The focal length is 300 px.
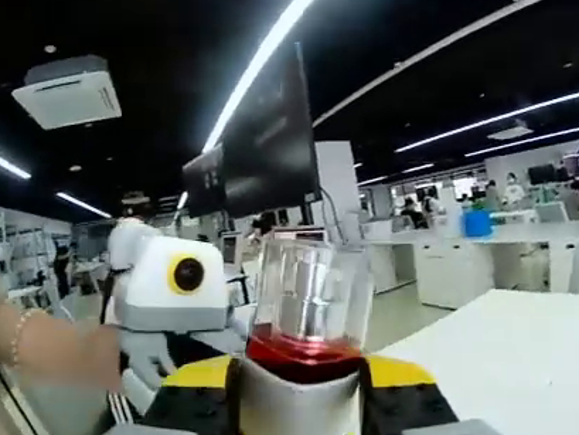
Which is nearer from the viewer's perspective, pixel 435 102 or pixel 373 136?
pixel 435 102

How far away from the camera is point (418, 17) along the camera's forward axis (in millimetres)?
1999

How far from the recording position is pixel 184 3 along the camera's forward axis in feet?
5.423

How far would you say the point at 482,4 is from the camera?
1.633m

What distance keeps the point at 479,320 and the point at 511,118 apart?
195.00 inches

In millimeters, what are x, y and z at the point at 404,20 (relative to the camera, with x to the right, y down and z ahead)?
(985, -1745, 2064)

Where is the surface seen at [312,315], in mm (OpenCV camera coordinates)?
(7, 32, 94)

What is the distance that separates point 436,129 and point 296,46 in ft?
16.140

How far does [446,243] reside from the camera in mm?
2597

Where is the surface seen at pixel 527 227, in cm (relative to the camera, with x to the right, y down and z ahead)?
(254.4, 8.4, 245.2)

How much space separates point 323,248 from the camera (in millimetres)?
96

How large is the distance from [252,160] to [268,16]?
5.892ft

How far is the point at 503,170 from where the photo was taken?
467.9cm

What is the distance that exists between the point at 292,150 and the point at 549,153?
583.6 centimetres

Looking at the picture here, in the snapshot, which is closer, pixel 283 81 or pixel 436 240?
pixel 283 81

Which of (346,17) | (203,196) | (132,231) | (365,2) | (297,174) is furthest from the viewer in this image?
(346,17)

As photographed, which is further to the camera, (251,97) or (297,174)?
(251,97)

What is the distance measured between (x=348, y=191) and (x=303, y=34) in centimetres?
295.8

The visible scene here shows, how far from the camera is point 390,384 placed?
0.079 metres

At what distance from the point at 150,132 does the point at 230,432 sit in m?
4.168

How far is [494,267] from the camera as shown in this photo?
2.504 metres

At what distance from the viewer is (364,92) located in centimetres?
344.7

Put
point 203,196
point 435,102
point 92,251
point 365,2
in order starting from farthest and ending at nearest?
point 92,251
point 435,102
point 365,2
point 203,196
